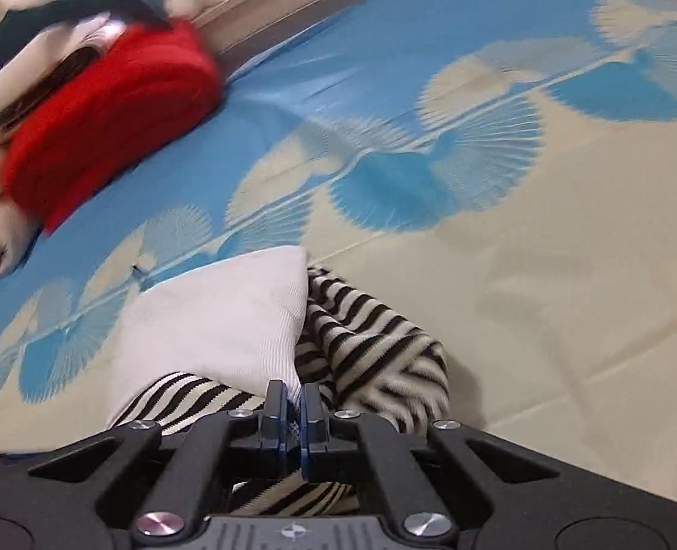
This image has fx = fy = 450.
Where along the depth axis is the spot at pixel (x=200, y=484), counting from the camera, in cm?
Close to 6.5 centimeters.
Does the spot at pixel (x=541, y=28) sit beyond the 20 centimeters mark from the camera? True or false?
true
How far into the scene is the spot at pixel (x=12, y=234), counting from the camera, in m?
Somewhere near 0.952 meters.
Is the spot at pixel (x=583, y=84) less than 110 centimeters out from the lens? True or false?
true
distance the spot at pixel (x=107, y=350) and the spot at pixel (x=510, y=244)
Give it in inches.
approx 19.7 inches
